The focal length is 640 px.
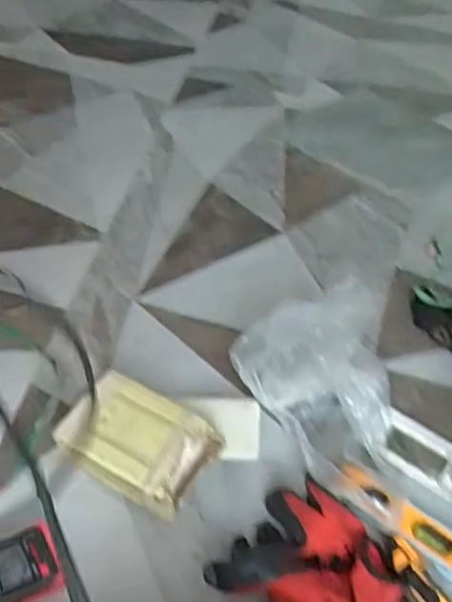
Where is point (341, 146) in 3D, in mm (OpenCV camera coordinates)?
(223, -300, 1275)

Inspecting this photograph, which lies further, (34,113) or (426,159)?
(426,159)

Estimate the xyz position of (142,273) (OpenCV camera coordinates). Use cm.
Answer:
(-11.4, -3.7, 86.7)

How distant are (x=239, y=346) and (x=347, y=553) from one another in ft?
0.72

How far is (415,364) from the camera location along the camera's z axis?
0.82 metres

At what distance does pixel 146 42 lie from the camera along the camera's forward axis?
1.50 meters

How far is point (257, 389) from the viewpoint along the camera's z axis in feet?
2.17

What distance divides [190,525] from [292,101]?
103.9 centimetres

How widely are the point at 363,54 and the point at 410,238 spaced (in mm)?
844

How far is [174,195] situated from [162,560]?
0.58 m

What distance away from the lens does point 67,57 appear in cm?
140.4

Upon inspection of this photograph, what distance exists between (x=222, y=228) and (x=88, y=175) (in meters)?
0.26

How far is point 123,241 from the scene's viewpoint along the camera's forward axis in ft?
2.99

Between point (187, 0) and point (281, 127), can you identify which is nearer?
point (281, 127)

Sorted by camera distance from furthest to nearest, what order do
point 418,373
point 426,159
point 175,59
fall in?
point 175,59, point 426,159, point 418,373

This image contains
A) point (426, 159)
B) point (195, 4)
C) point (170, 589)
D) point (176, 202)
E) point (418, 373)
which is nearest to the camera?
point (170, 589)

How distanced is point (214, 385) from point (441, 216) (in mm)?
522

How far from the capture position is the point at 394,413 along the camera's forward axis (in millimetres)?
733

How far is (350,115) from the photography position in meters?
1.29

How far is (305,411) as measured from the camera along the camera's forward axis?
711 millimetres

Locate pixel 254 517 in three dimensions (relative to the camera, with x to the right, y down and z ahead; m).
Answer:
(0.027, 0.214, 0.629)

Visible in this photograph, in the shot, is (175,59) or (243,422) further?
(175,59)

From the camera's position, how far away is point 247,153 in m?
1.17
